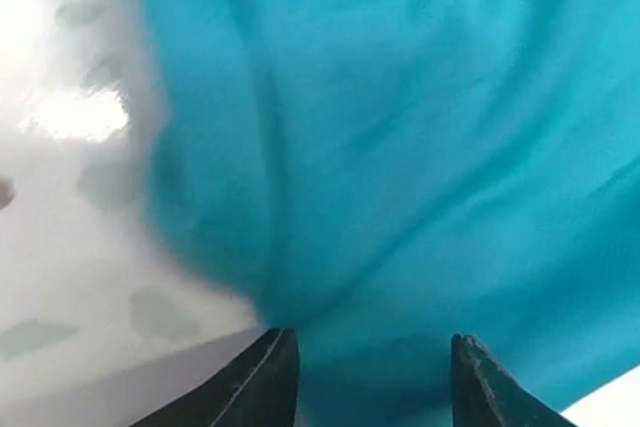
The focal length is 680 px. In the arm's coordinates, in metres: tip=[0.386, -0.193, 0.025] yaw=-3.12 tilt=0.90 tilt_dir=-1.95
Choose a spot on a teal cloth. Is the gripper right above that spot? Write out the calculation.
Teal cloth: pixel (515, 82)
Going straight down, the gripper lands at: (351, 338)
Offset right in the picture ~ 0.041 m
Offset up in the picture ~ 0.062 m
Picture right, in the arm's axes = (cos(yaw), sin(yaw)) = (cos(-3.12), sin(-3.12)) = (-1.000, -0.022)
Picture up, in the arm's axes = (-sin(yaw), cos(yaw)) = (0.022, -1.000)
Move = offset right * picture right + offset up * picture up = 0.041 * (-1.000, -0.022) + 0.062 * (0.022, -1.000) = (-0.040, -0.063) m
Target = tip + move = (0.386, -0.193) + (-0.040, -0.063) = (0.346, -0.256) m
Distance to move = sqrt((-0.040)**2 + (-0.063)**2) = 0.075 m
Lined up (within 0.02 m)? 0.075 >= 0.02, so no
